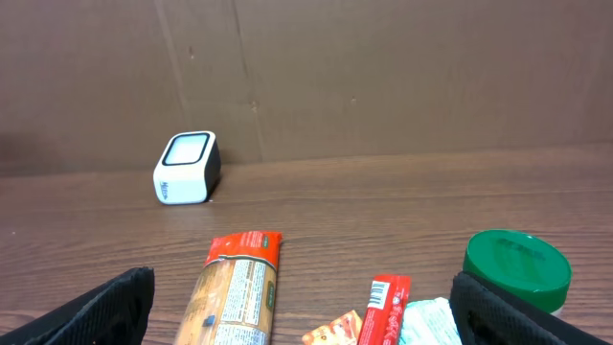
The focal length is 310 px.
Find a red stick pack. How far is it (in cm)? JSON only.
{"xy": [383, 307], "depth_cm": 25.8}
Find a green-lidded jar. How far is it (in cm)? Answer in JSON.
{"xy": [516, 264], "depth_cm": 22.3}
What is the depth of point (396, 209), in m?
0.446
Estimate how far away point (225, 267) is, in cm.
32.2
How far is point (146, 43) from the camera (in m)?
0.584
